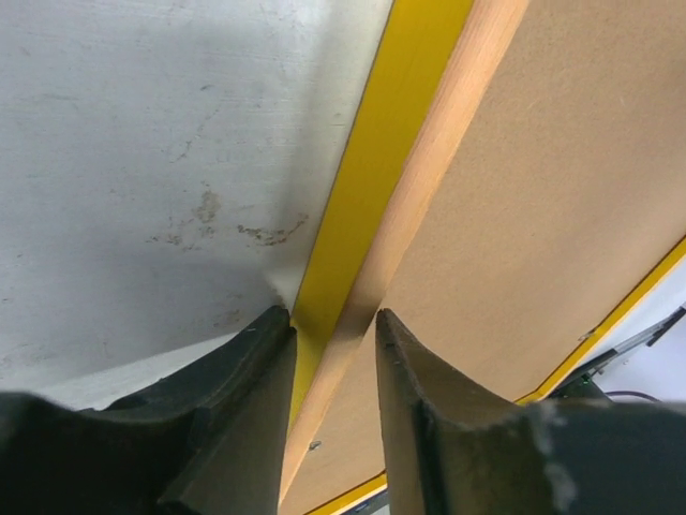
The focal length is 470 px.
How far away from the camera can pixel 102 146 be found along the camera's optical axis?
83 millimetres

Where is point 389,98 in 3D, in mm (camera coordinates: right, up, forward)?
(10, 34, 100)

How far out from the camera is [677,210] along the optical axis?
27.5cm

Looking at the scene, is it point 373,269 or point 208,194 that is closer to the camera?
point 208,194

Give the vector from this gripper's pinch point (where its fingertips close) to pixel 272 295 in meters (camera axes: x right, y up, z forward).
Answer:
(-0.018, 0.007, -0.008)

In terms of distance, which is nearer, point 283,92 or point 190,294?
point 283,92

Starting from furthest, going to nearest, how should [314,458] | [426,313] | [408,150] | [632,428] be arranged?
1. [314,458]
2. [426,313]
3. [408,150]
4. [632,428]

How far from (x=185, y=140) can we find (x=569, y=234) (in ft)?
0.59

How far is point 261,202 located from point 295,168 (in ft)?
0.04

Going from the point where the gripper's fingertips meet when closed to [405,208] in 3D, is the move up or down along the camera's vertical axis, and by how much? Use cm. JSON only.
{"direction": "up", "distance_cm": 3.1}

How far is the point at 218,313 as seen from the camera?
0.13 meters

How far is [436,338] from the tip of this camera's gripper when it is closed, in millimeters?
81

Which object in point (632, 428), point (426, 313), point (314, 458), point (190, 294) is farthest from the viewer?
point (314, 458)

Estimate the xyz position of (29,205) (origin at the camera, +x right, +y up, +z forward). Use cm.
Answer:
(-5.7, 0.9, 8.4)

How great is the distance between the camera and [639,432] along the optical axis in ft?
0.10

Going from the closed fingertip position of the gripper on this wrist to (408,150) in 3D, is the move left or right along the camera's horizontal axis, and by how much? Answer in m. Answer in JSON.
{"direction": "right", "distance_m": 0.018}

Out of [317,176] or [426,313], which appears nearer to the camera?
[317,176]

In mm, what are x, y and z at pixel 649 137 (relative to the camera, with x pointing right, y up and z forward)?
(123, 48, 184)

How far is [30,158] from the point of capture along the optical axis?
7.8cm

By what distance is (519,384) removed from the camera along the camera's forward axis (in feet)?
1.29

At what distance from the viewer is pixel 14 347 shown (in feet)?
0.34

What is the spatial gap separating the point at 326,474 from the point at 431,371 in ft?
0.70

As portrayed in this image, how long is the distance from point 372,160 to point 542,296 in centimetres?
18.6

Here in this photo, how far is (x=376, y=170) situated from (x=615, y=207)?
0.16 m

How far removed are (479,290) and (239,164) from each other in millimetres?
133

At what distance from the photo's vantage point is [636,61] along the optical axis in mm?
140

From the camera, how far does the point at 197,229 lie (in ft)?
0.35
